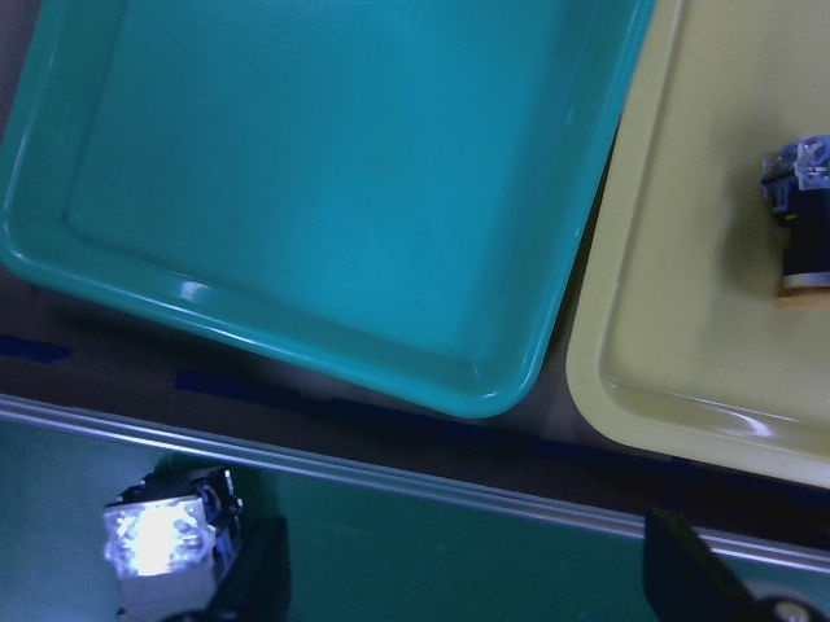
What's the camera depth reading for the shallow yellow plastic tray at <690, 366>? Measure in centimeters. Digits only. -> 29.0
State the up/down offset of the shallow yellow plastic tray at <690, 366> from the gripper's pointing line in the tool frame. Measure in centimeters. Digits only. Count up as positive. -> +1.7
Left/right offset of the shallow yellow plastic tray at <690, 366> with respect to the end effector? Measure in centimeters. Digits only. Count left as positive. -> -11.9
